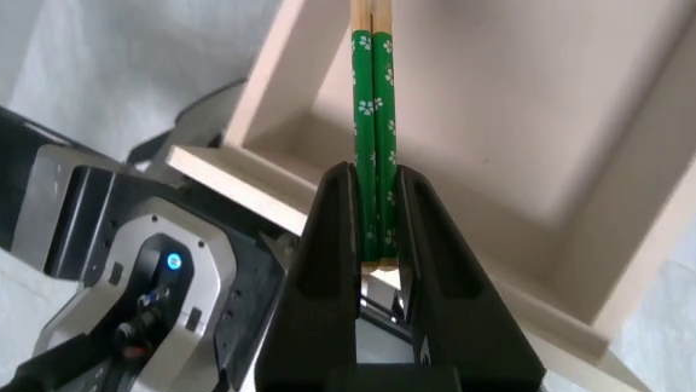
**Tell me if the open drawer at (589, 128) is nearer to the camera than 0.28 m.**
no

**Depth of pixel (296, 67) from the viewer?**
390 mm

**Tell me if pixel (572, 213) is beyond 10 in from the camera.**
yes

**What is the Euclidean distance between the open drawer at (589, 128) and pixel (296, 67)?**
310 mm

